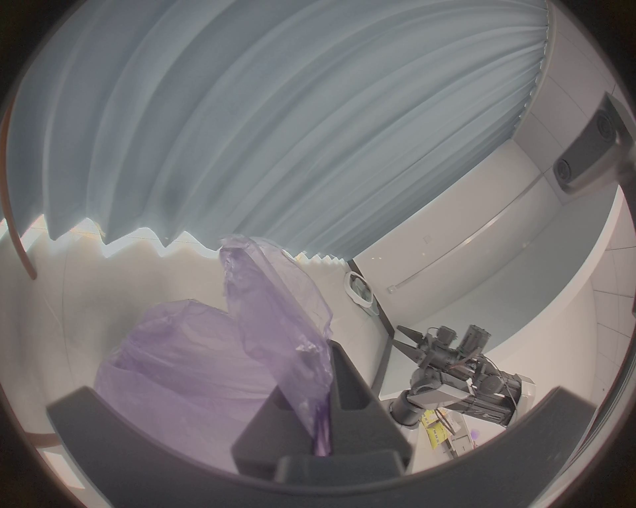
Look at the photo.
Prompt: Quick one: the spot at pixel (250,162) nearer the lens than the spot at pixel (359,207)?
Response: Yes.

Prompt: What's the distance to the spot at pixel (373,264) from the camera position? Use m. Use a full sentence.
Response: Looking through the camera, the spot at pixel (373,264) is about 2.098 meters away.

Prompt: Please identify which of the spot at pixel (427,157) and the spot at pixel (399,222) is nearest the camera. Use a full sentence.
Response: Measured from the camera, the closer of the spot at pixel (427,157) and the spot at pixel (399,222) is the spot at pixel (427,157).

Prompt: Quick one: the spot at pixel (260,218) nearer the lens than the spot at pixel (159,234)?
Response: No.

